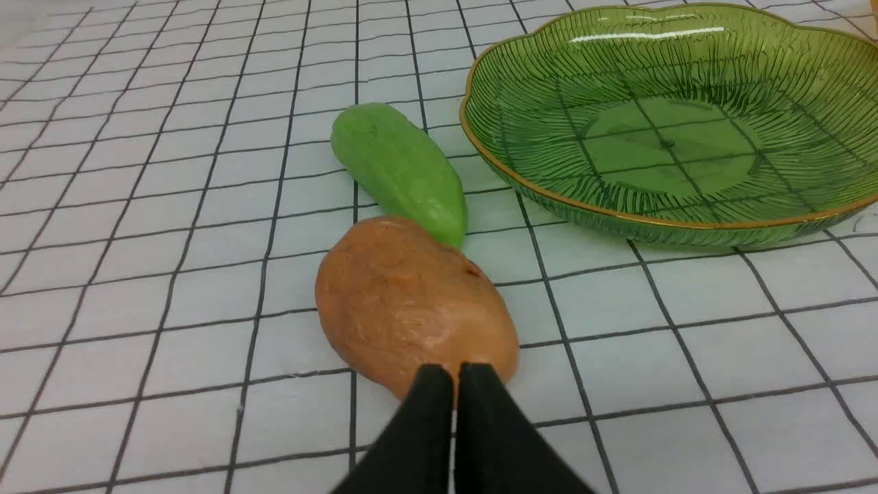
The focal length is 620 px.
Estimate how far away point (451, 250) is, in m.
0.255
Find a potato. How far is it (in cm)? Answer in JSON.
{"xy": [413, 311], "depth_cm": 22.6}
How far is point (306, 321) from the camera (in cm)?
30.2
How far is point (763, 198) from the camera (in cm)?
33.6
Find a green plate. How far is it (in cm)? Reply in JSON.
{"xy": [675, 121], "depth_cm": 40.2}
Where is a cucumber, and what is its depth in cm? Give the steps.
Position in the image: (388, 153)
Opposite edges: (376, 201), (437, 146)
Apparent size = sqrt((437 - 376)^2 + (201 - 146)^2) = 82 px
Real size: about 4.3 cm
Depth = focal length * real size / apparent size = 620 * 4.3 / 82 = 32.5 cm
